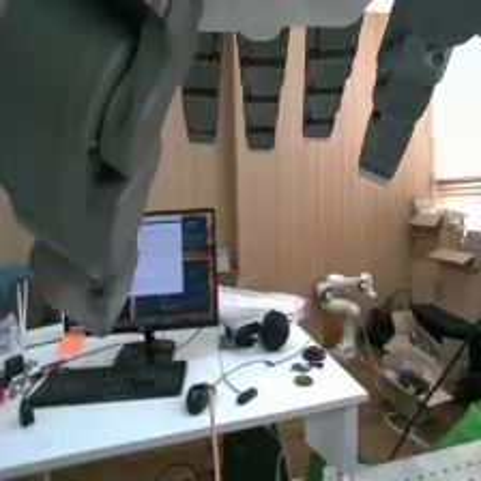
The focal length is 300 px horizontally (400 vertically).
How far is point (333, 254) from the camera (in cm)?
283.8
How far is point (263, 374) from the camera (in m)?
0.93
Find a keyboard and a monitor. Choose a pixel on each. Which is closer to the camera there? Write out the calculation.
Keyboard: pixel (93, 385), depth ≈ 88.0 cm
Monitor: pixel (175, 284), depth ≈ 105.6 cm
Comparison: 88.0 < 105.6
Closer to the camera: keyboard
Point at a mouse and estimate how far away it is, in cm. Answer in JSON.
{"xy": [198, 398], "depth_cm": 77.8}
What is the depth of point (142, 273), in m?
1.05
